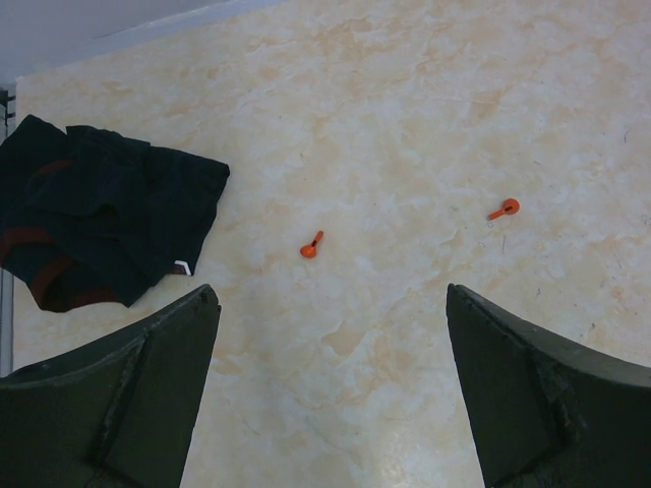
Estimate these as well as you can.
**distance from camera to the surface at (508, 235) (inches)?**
15.7 in

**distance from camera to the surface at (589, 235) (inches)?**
15.4 in

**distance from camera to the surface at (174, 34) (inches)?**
21.1 in

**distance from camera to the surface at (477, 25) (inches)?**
19.6 in

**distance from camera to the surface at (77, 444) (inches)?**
2.7 in

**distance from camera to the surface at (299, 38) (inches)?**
20.3 in

